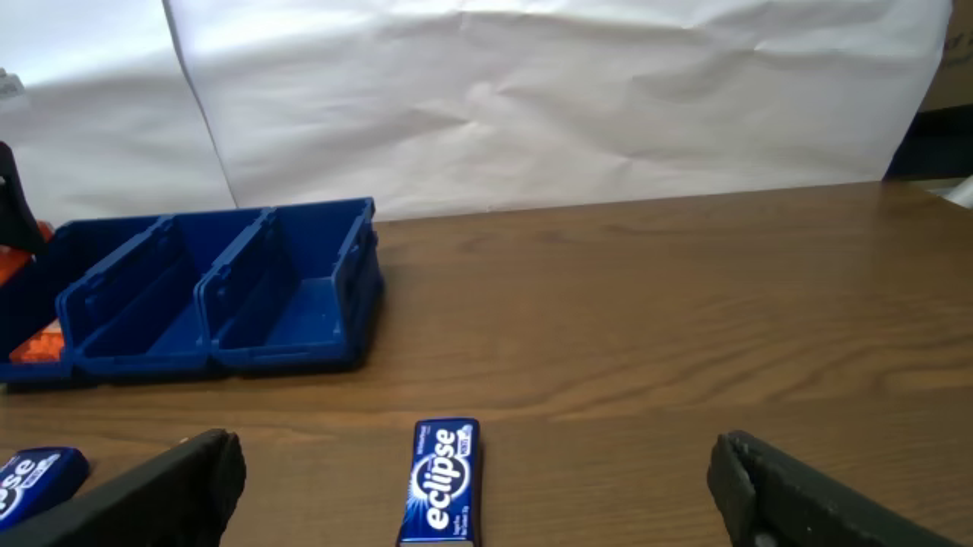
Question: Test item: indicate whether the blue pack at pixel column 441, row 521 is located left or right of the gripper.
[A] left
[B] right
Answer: A

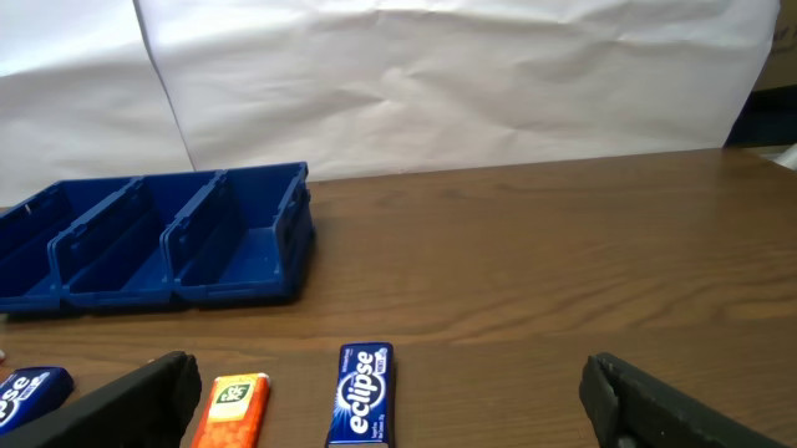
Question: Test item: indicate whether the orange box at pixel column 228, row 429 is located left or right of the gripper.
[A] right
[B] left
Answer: B

